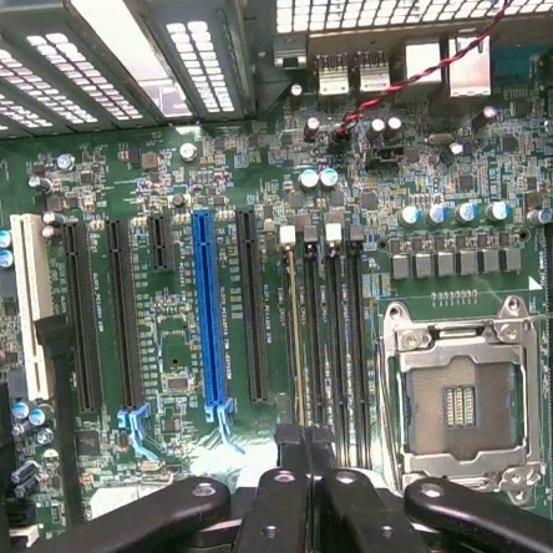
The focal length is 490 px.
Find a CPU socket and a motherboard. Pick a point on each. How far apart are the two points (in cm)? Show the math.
CPU socket: pixel (465, 376), depth ≈ 23.3 cm
Motherboard: pixel (277, 268), depth ≈ 23.5 cm
Difference across the image ≈ 10.4 cm
Depth difference = 23.5 - 23.3 = 0.2 cm
Total distance = √(difference across the image² + depth difference²) = √(10.4² + 0.2²) = 10.4 cm
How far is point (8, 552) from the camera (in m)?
0.222
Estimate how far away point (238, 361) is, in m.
0.238
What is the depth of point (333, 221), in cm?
22.8
